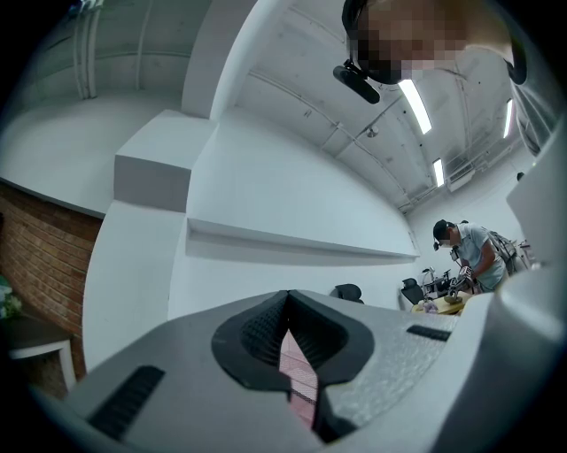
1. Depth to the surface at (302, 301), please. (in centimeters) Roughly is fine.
9 cm
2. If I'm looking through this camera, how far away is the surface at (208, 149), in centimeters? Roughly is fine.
70 cm
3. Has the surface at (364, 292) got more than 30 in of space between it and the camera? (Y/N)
Y
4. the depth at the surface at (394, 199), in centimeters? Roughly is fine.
327 cm
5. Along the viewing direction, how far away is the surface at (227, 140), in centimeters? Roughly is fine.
97 cm
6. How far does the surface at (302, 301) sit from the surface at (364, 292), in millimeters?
1576 mm
